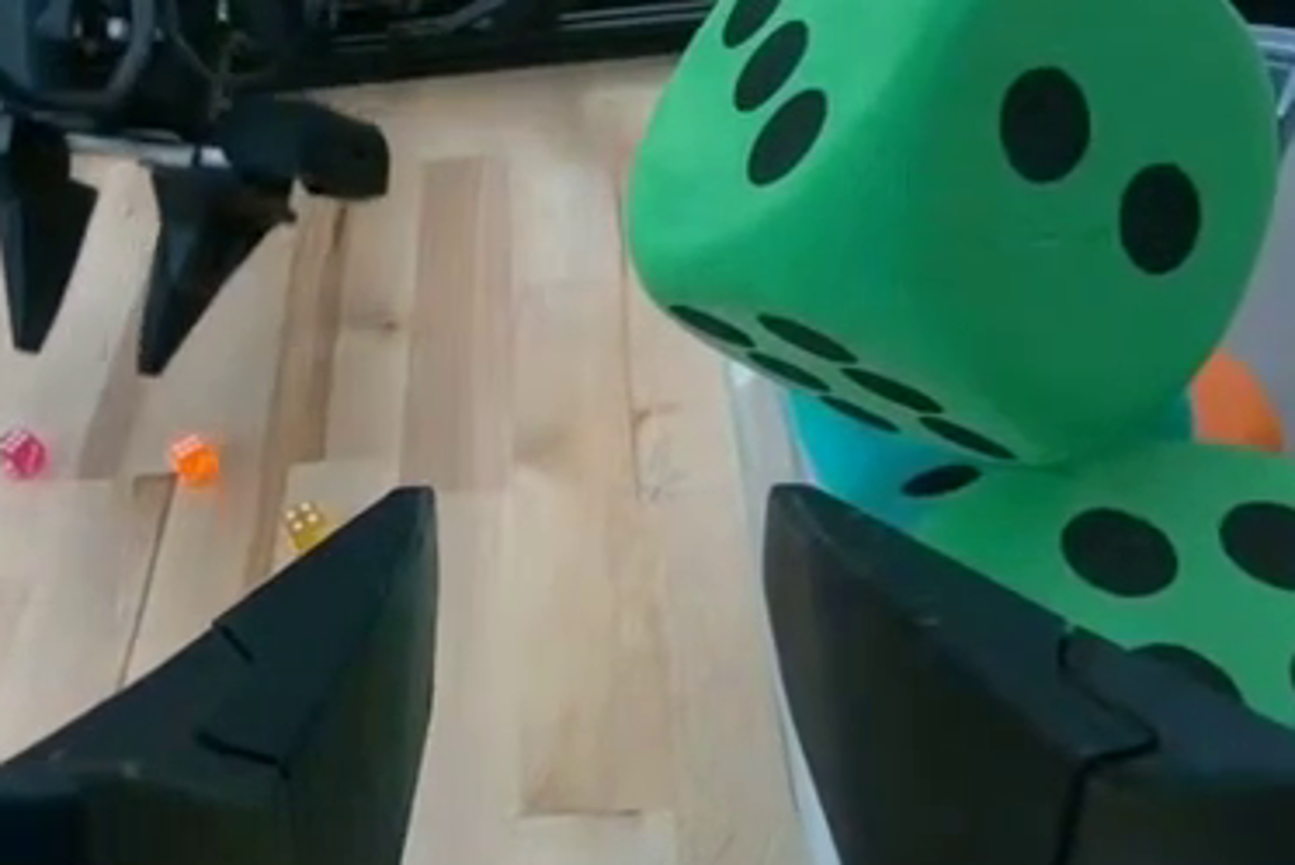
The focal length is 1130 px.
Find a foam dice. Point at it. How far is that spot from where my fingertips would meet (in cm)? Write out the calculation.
Where the fingertips would meet: pixel (610, 527), depth ≈ 11.0 cm
Foam dice: pixel (956, 178), depth ≈ 15.5 cm
Ahead = object depth - fingertip depth = 15.5 - 11.0 = 4.5 cm
Right of the fingertips ≈ 5.2 cm
Down from the fingertips ≈ -4.0 cm
Total distance = √(ahead² + right² + down²) = √(4.5² + 5.2² + (-4.0)²) = 8.0 cm
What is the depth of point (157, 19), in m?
0.38
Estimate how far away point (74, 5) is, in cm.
34.9
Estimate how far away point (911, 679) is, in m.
0.08
